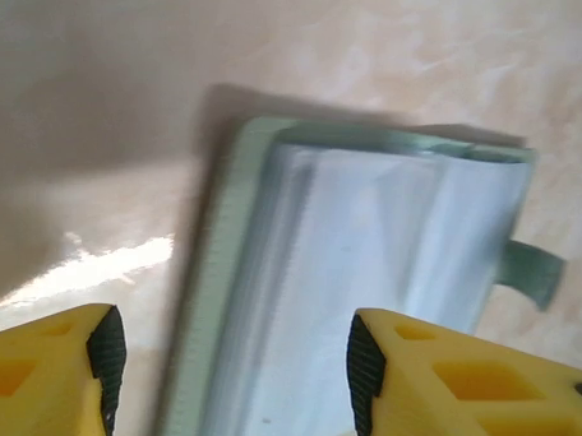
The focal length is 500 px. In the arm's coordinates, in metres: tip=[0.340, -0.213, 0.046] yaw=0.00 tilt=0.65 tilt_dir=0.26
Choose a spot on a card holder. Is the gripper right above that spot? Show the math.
Card holder: at (366, 259)
Going straight down, the gripper lands at: (156, 260)
Error right in the picture ≈ 0.059 m
Error up in the picture ≈ -0.012 m
Picture right, in the arm's axes = (cos(yaw), sin(yaw)) = (cos(0.00), sin(0.00)) = (1.000, 0.000)
Picture up, in the arm's axes = (-sin(yaw), cos(yaw)) = (0.000, 1.000)
Move = error right × picture right + error up × picture up = 0.059 × (1.000, 0.000) + (-0.012) × (0.000, 1.000) = (0.059, -0.012) m
Target = tip + move = (0.340, -0.213) + (0.059, -0.012) = (0.399, -0.225) m
Distance to move = √(0.059² + (-0.012)²) = 0.060 m
Lined up (within 0.02 m)? 0.060 ≥ 0.02, so no
